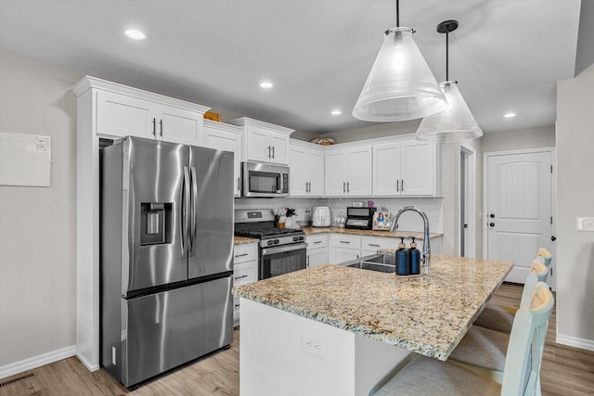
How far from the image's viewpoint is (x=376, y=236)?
417 cm

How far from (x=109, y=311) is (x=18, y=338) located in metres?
0.73

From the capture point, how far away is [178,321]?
2.59 metres

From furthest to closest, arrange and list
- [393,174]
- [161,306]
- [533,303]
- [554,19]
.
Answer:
[393,174] → [161,306] → [554,19] → [533,303]

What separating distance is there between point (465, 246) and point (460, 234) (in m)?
0.61

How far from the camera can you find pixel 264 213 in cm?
450

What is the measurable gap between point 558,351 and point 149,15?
4.07m

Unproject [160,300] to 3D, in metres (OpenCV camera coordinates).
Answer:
(-1.02, 0.76, 2.49)

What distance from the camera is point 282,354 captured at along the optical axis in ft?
4.65

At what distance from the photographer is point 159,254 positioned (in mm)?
2477

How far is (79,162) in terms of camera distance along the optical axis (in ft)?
9.16

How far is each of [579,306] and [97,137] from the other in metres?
4.33

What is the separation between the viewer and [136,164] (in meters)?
2.37

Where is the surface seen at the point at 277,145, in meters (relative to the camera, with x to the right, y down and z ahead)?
(-0.25, -0.67, 4.23)

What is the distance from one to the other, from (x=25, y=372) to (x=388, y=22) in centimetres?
361

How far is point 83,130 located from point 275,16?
1816mm

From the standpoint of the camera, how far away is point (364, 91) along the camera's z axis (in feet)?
4.77

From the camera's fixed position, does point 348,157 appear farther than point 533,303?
Yes

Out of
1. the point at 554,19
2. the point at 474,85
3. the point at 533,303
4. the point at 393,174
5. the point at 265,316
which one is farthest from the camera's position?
the point at 393,174

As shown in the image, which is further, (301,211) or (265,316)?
(301,211)

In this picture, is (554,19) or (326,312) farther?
(554,19)

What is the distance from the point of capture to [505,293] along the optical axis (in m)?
4.66

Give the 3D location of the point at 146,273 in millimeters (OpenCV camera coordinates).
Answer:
(-1088, 542, 2414)
